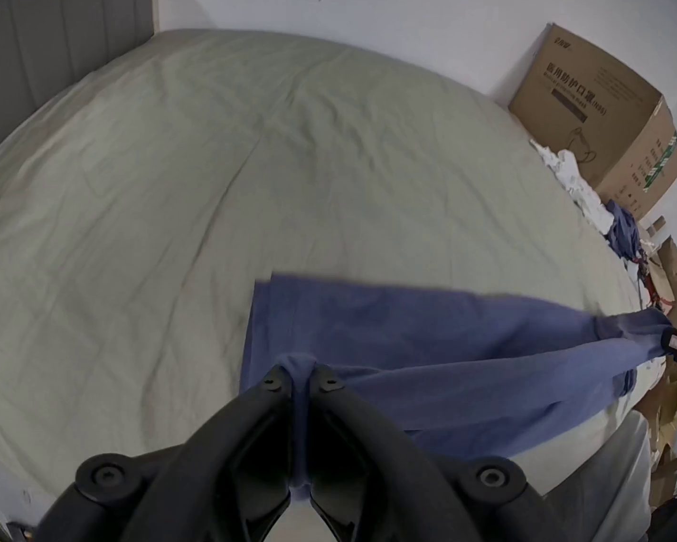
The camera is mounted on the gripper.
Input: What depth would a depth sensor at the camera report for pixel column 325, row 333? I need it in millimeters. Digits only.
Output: 200
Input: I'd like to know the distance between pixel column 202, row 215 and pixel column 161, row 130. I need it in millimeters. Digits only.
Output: 175
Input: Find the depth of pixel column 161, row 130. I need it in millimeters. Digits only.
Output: 268
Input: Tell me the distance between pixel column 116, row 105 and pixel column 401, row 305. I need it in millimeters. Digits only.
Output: 509
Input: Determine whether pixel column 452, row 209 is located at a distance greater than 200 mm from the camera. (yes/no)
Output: Yes.
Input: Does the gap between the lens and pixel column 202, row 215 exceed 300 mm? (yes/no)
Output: No.
